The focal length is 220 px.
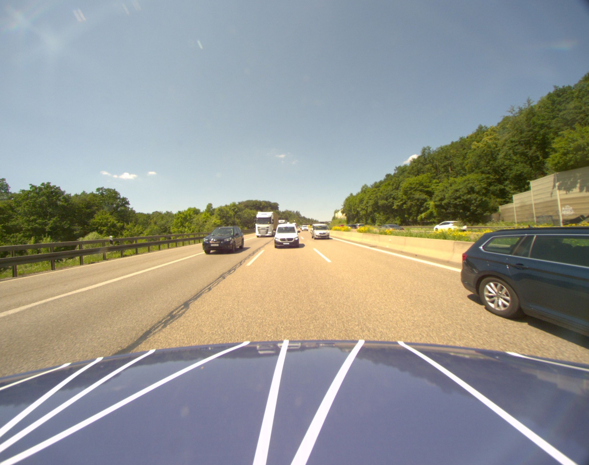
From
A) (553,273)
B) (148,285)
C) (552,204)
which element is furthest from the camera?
(552,204)

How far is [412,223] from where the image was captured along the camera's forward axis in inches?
2162

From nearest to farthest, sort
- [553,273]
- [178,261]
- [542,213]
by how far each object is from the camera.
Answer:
[553,273] < [178,261] < [542,213]

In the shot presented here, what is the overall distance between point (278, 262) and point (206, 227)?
4620 cm

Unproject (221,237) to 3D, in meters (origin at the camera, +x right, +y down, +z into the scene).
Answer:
(-4.58, 0.31, 13.83)

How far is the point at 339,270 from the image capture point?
328 inches

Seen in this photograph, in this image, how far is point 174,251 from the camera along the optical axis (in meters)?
16.1

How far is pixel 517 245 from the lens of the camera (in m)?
3.59

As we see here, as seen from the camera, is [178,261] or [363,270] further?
[178,261]

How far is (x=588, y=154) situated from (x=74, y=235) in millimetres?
79283

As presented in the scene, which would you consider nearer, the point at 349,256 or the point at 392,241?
the point at 349,256

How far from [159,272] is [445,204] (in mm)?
43558

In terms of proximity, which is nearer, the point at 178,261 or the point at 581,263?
the point at 581,263

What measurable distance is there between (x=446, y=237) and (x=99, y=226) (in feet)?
252

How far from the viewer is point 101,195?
70465mm

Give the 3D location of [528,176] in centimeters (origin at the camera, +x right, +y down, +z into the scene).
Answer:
(4389, -1055, 4346)

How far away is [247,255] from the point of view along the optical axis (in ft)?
43.4

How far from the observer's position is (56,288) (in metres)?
6.49

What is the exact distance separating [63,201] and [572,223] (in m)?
87.5

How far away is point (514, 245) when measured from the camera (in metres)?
3.63

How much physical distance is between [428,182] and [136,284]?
58.1 metres

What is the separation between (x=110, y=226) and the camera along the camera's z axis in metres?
59.2

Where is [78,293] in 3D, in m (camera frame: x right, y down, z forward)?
(-5.97, 1.68, 5.97)
